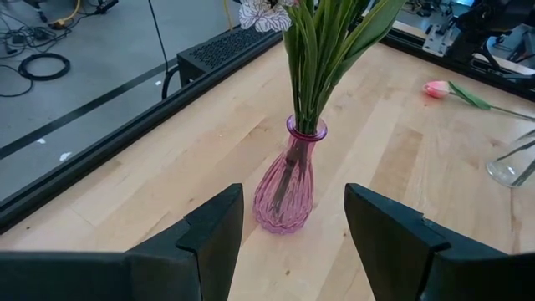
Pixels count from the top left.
Follow the gripper's pointing line: does it get within 2 inches of the pink vase? Return a boolean.
False
how far in front of the tool tip is the pink vase, along the approach
Answer in inches. No need to be exact.
6 inches
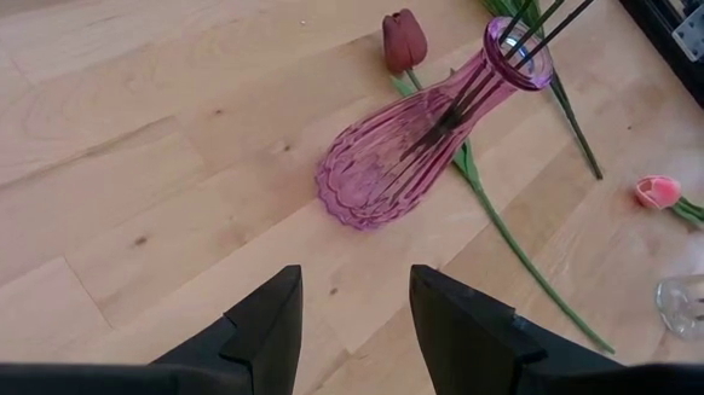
Follow the gripper's pointing line: does it get within 0.9 inches of the pink vase? Return a boolean.
False
how far in front of the tool tip is the pink vase, along the approach
Answer in inches. No need to be exact.
5 inches
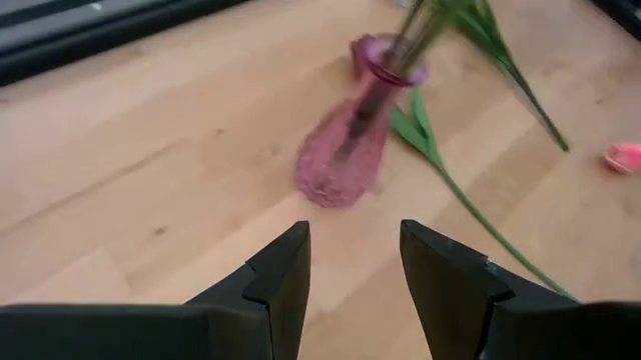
how far in front of the tool tip is the small pink vase at column 346, row 150, along the approach
Answer in inches. No need to be exact.
5 inches
